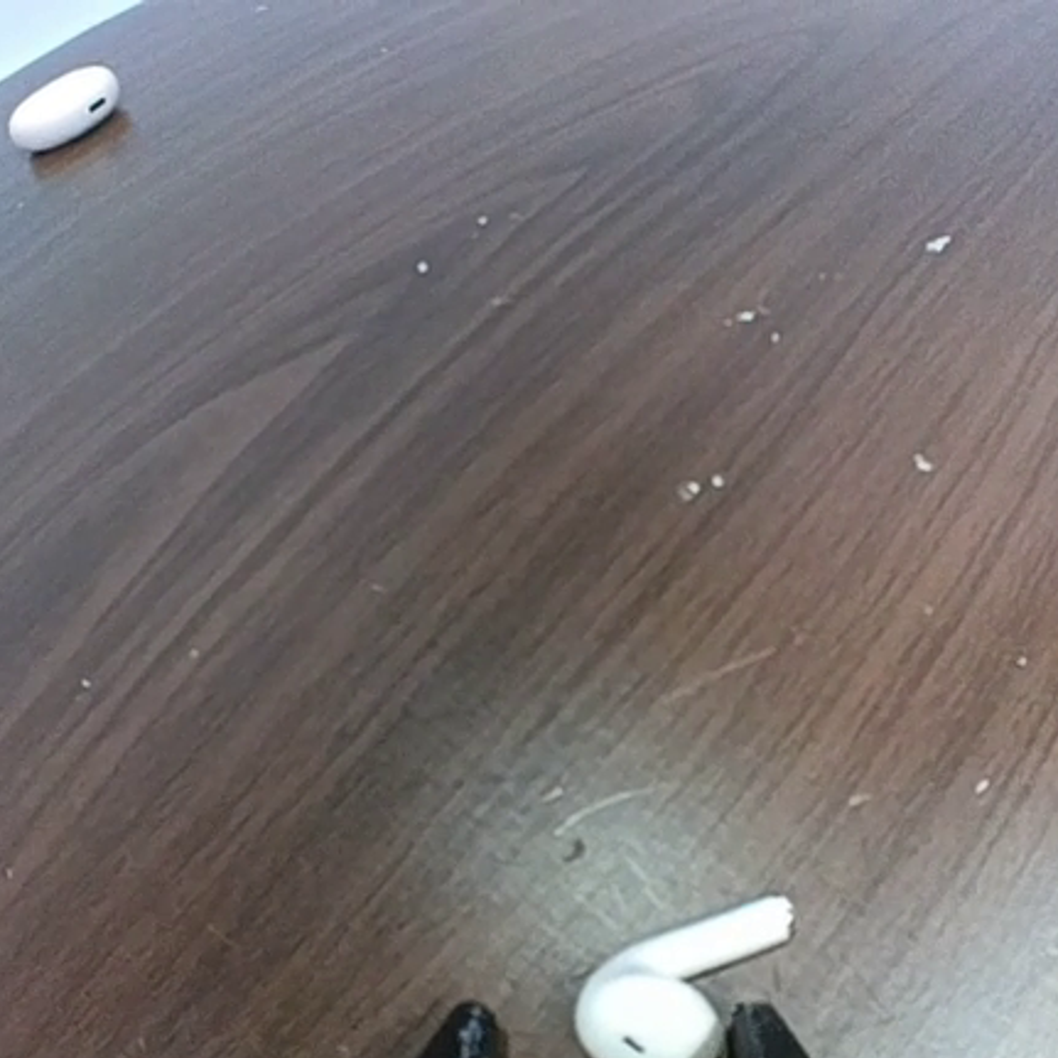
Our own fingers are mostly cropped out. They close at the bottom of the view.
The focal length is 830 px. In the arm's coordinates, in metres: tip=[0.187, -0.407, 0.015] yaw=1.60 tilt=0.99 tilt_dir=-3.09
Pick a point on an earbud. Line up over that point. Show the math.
Earbud: at (646, 1029)
Spot straight below the gripper: (615, 1042)
Error right in the picture ≈ 0.004 m
Error up in the picture ≈ 0.001 m
Picture right, in the arm's axes = (cos(yaw), sin(yaw)) = (cos(1.60), sin(1.60)) = (-0.029, 1.000)
Picture up, in the arm's axes = (-sin(yaw), cos(yaw)) = (-1.000, -0.029)
Move = error right · picture right + error up · picture up = 0.004 · (-0.029, 1.000) + 0.001 · (-1.000, -0.029) = (-0.001, 0.004) m
Target = tip + move = (0.187, -0.407) + (-0.001, 0.004) = (0.186, -0.403) m
Distance to move = √((-0.001)² + 0.004²) = 0.004 m
Lined up already (within 0.02 m)? 0.004 < 0.02, so yes
